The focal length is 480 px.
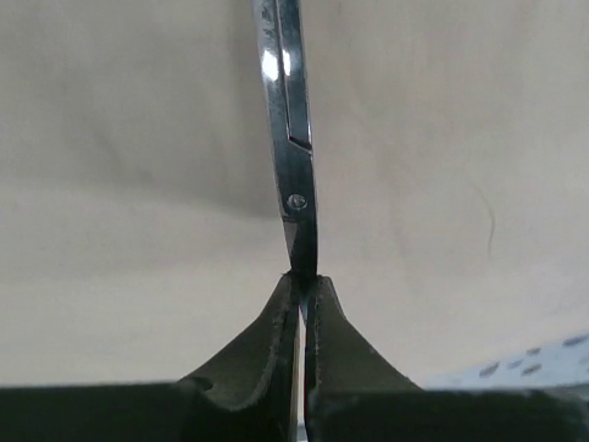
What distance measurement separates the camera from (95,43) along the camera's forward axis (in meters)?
0.111

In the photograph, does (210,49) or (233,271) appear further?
(233,271)

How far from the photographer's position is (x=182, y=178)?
0.480 feet

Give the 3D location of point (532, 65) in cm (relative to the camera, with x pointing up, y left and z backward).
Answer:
(4.4, -6.8, -12.8)

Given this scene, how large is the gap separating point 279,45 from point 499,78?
0.219 feet

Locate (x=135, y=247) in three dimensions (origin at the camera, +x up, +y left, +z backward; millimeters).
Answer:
(-9, 54, -168)

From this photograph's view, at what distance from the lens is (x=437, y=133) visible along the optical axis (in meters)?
0.144

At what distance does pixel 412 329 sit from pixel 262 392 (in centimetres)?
19.2

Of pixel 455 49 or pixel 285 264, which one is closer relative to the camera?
pixel 455 49

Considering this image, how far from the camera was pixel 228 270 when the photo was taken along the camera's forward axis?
0.605 feet

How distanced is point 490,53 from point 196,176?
0.301 feet

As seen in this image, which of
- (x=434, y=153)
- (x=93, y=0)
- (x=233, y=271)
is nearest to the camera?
(x=93, y=0)

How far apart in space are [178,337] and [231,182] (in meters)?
0.099

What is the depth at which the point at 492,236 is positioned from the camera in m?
0.190

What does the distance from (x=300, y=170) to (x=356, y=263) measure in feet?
0.259

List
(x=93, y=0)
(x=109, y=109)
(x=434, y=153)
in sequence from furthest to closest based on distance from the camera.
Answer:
(x=434, y=153)
(x=109, y=109)
(x=93, y=0)

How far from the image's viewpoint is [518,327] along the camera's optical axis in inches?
10.40

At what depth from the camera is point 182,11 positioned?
10.7cm

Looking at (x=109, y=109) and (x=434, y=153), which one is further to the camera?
(x=434, y=153)

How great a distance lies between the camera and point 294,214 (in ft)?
0.427

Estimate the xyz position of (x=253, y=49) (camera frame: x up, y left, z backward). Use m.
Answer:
(0.042, 0.010, -0.116)

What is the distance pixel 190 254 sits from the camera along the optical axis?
0.174 metres

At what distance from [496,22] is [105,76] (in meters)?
0.100
